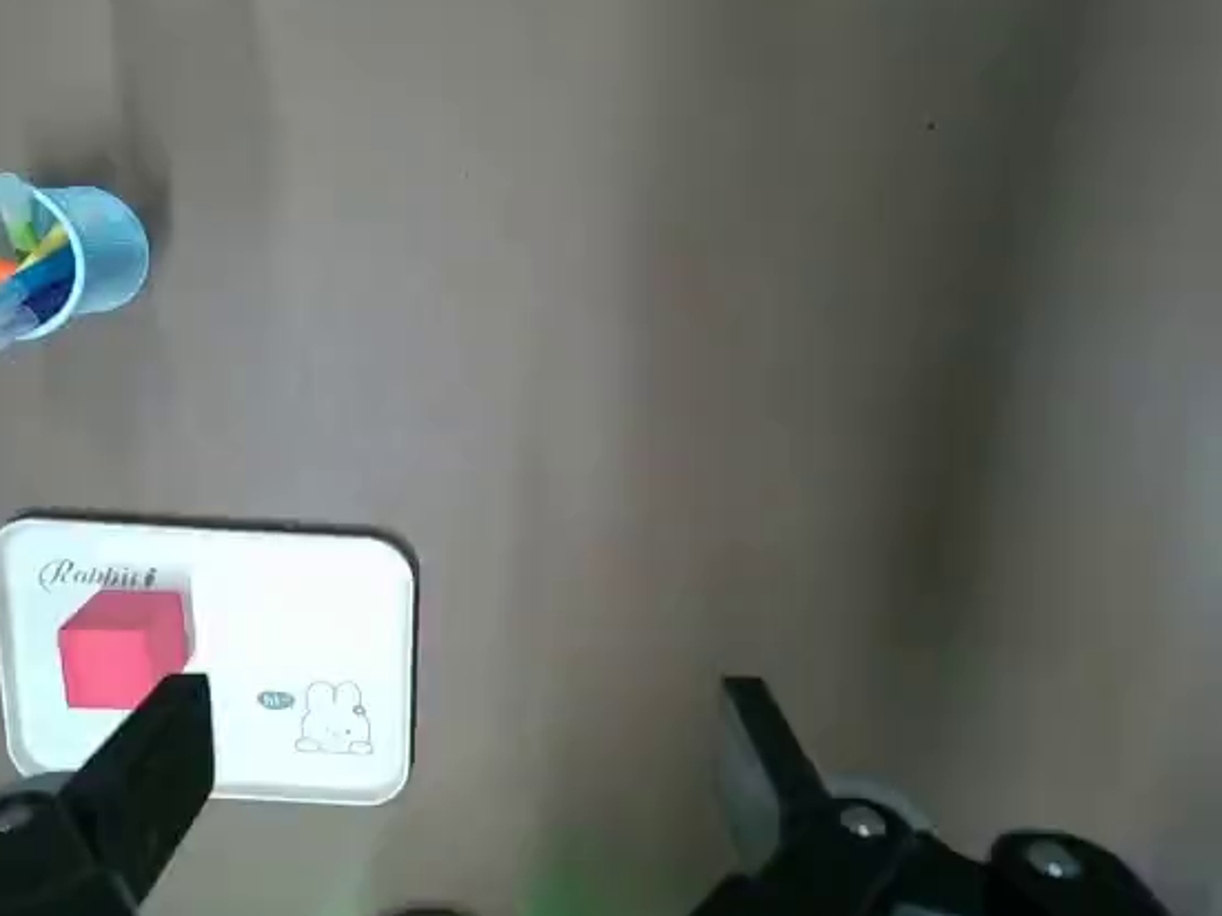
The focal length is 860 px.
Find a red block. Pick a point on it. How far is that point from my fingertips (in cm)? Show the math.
Where the fingertips would meet: pixel (470, 690), depth ~ 15.6 cm
Red block: pixel (125, 653), depth ~ 57.3 cm
Ahead = object depth - fingertip depth = 57.3 - 15.6 = 41.7 cm
Right of the fingertips ~ -25.3 cm
Down from the fingertips ~ 11.1 cm
Straight-line distance = sqrt(ahead**2 + right**2 + down**2) = sqrt(41.7**2 + (-25.3)**2 + 11.1**2) = 50.0 cm
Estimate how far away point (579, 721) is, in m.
0.652
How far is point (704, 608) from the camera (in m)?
0.629
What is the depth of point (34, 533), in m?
0.617
